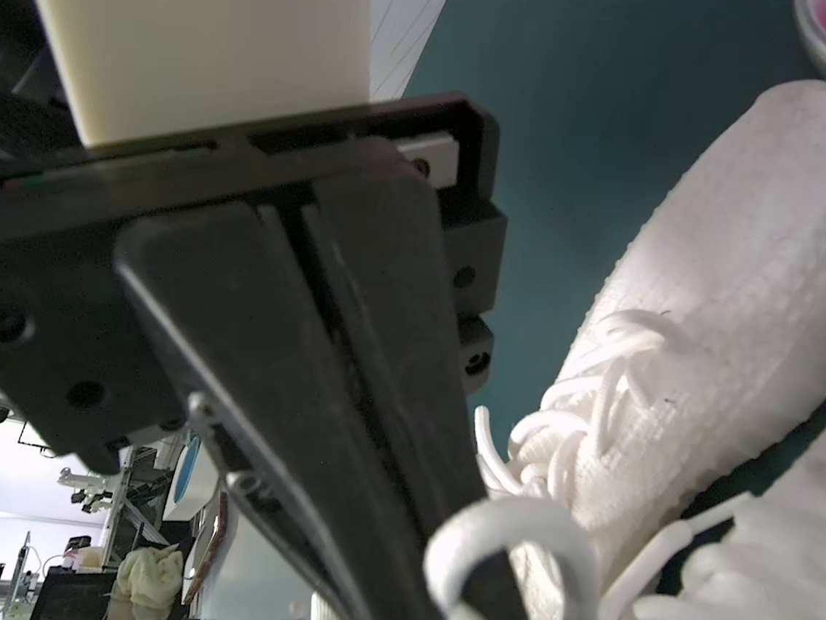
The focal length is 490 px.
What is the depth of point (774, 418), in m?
0.146
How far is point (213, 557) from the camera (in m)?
0.711
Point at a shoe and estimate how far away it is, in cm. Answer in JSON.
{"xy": [730, 317], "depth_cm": 14.9}
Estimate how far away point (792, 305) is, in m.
0.142
